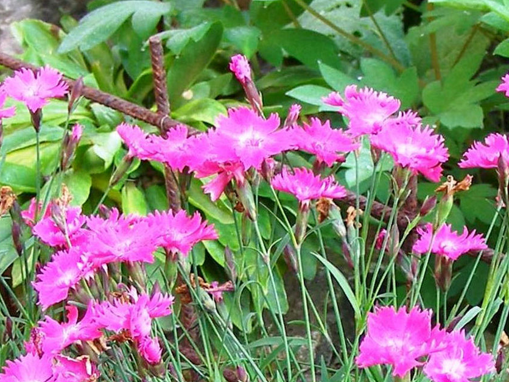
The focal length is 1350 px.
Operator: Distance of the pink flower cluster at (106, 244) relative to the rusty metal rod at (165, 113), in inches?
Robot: 8.9
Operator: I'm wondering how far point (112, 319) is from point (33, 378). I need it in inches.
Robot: 1.8
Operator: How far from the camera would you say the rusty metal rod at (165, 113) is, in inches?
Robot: 26.7
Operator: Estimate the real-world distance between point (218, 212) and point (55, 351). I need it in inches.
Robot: 12.6
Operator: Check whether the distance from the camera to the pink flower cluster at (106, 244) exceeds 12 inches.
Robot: yep
